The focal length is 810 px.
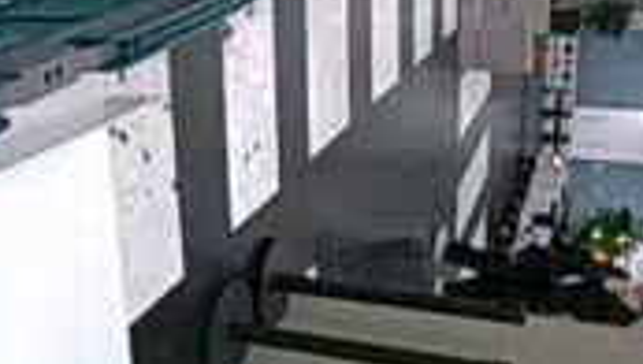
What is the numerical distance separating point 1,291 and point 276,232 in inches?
99.75

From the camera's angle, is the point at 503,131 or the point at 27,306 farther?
the point at 503,131

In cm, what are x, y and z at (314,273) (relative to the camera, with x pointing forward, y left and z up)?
(344.5, 3.7, -37.7)

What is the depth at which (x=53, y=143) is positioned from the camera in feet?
1.422

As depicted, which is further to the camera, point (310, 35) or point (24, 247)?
point (310, 35)

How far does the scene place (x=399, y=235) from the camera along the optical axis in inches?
193.72

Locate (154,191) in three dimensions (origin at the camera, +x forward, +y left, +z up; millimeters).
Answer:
(2082, 436, -22)

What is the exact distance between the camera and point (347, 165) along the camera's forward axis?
3726mm

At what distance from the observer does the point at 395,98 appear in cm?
454.9

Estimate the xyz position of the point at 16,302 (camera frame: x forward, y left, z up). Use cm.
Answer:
(46.7, 17.9, -7.0)

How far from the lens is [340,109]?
3560 millimetres

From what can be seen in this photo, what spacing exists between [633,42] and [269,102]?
1241.6cm

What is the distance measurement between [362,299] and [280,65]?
0.862 metres

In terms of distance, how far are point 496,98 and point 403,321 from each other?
615.0 centimetres

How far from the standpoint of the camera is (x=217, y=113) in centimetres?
240.1

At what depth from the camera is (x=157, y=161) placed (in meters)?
2.094

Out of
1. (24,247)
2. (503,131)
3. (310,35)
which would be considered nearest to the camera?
(24,247)

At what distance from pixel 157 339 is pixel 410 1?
3.015 m

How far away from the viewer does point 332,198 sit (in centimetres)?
357.1

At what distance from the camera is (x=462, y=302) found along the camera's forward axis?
2.751 meters

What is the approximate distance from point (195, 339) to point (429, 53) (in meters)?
3.301

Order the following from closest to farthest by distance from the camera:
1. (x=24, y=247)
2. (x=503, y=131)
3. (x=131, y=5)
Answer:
(x=131, y=5)
(x=24, y=247)
(x=503, y=131)
